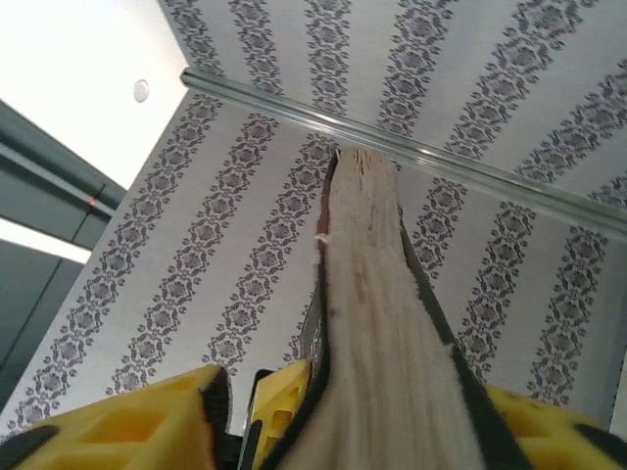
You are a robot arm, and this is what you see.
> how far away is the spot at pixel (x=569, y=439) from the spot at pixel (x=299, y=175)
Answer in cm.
73.0 centimeters
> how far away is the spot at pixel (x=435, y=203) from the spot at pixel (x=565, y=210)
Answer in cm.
23.5 centimeters
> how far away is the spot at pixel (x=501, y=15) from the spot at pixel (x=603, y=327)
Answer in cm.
54.3 centimeters
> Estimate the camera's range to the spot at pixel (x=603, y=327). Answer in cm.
65.6 centimeters
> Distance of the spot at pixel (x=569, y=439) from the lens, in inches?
2.3 inches
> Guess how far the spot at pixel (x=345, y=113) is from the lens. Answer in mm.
753 millimeters
